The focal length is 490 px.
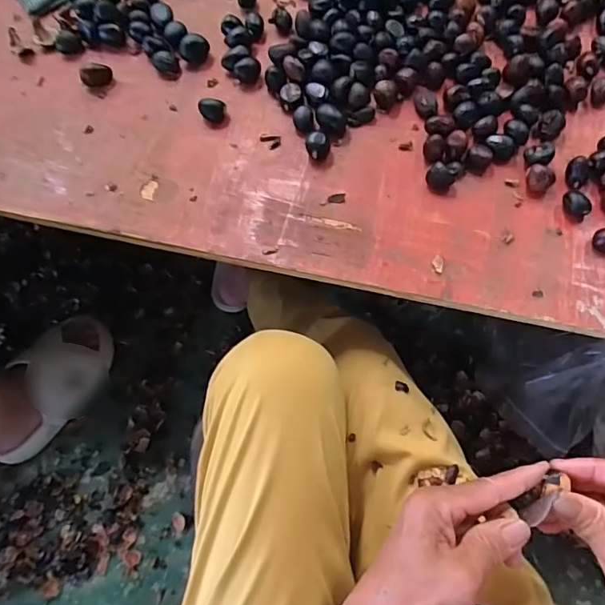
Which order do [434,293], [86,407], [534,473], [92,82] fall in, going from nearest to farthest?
[534,473], [434,293], [92,82], [86,407]

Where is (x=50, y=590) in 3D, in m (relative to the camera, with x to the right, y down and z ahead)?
(-0.351, 0.405, 0.695)

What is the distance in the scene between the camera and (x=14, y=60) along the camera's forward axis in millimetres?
533

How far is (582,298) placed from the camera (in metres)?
0.362

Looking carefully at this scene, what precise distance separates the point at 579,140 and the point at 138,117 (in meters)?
0.411

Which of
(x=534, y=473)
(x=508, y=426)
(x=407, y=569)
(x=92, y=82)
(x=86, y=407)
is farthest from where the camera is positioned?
(x=86, y=407)

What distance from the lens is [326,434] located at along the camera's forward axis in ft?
1.166

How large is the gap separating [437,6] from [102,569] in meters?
0.829

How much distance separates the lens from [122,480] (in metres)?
0.744

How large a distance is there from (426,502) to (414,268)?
0.181m

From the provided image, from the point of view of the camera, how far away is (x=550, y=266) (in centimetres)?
37.6

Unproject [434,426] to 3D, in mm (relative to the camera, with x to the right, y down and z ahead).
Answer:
(116, 108, 412)

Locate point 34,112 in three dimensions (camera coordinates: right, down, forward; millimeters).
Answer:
(-262, -186, 505)

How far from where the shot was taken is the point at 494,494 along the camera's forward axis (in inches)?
11.40

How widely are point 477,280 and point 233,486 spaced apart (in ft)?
0.787

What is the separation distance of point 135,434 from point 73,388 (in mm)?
127

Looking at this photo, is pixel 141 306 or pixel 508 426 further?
pixel 141 306

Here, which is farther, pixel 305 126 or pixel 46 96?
pixel 46 96

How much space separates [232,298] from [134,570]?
0.421 meters

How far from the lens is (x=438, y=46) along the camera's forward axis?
46.7 cm

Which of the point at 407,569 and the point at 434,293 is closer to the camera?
the point at 407,569

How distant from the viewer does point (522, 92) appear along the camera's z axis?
1.434ft

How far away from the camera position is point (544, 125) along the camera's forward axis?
42.0 centimetres
